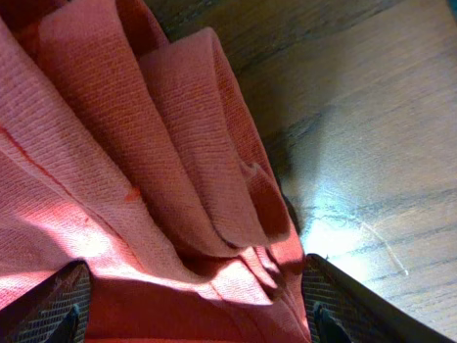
Relative to where the hand is now, is the fabric at 73,151 left or right? left
The fabric at 73,151: how far above or below the gripper axis, as the wrist camera sees it (millimetres)? 48mm up
